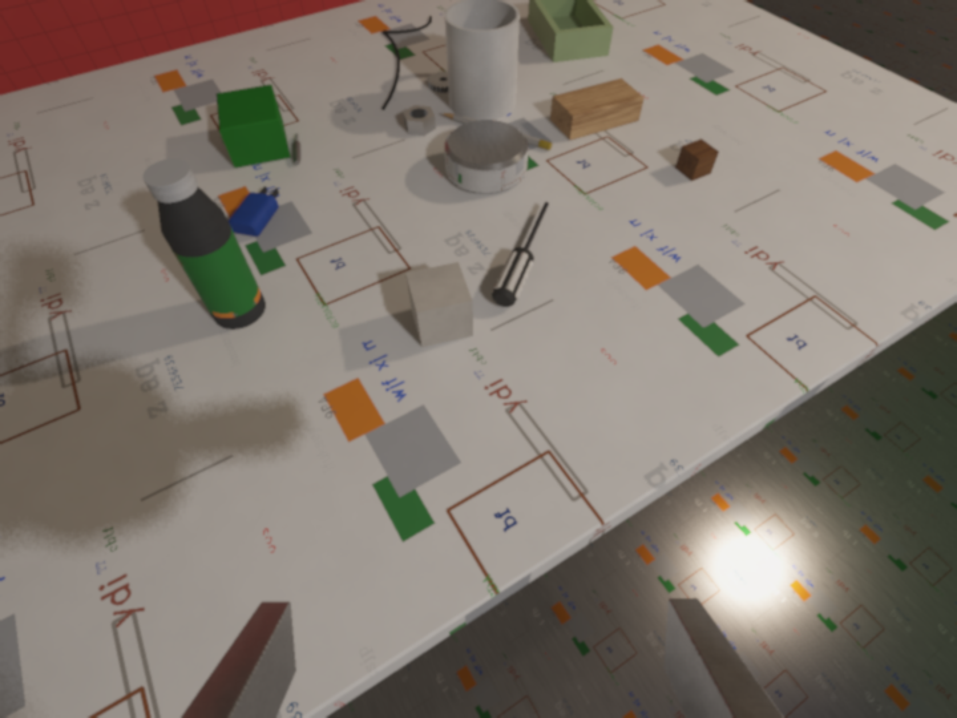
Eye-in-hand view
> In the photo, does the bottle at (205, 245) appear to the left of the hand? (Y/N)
Y
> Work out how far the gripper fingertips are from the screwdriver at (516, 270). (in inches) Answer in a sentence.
The separation between the fingertips and the screwdriver at (516, 270) measures 14.9in.
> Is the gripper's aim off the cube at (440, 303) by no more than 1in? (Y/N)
N
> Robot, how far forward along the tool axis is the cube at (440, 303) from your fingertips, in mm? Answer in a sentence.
Measured along the approach axis, the fingertips are short of the cube at (440, 303) by 316mm.
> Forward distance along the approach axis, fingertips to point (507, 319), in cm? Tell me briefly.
The approach-axis offset between the TCP and point (507, 319) is 36.0cm.
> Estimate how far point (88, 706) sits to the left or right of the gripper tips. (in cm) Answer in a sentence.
Laterally, point (88, 706) lies away from the gripper tips by 21.7cm left.
